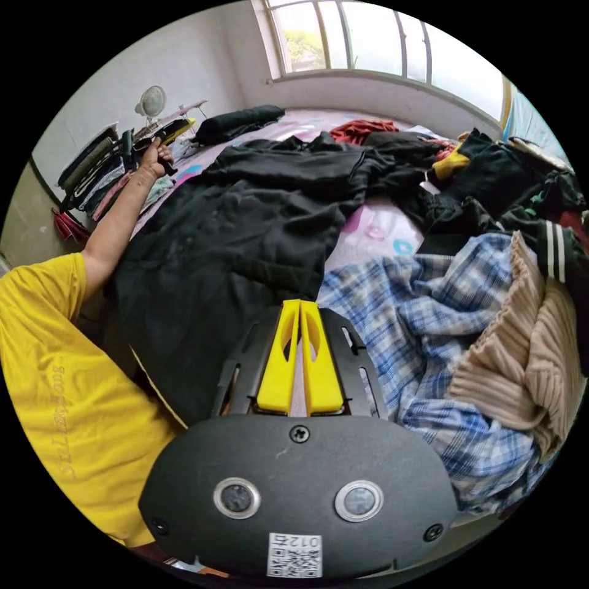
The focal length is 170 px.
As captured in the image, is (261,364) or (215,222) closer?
(261,364)

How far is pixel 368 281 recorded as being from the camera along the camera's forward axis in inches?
9.71

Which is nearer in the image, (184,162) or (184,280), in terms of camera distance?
(184,280)

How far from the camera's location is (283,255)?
282 millimetres

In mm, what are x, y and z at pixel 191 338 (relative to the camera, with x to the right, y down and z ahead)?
(-161, 61, 243)

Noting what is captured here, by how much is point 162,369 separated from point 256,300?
0.650 ft

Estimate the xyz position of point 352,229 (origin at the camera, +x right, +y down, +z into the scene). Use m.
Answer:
(0.115, -0.135, 0.309)

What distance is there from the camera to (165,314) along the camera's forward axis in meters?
0.264

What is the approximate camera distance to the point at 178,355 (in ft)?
0.761

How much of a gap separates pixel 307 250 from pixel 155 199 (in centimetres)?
72.8

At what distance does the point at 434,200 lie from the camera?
10.73 inches

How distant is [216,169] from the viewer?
1.522ft

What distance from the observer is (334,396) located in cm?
5.9

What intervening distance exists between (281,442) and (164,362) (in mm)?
287

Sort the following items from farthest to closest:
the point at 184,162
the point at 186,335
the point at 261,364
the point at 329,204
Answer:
1. the point at 184,162
2. the point at 329,204
3. the point at 186,335
4. the point at 261,364

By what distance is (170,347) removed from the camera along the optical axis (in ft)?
0.781

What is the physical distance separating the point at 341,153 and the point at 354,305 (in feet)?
1.418

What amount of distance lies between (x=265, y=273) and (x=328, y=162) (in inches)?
14.02

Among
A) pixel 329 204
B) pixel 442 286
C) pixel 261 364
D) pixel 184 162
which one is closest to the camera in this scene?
pixel 261 364

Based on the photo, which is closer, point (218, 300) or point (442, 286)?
point (442, 286)

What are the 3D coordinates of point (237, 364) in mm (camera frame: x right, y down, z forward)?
(-25, 29, 71)

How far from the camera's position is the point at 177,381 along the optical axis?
215 millimetres
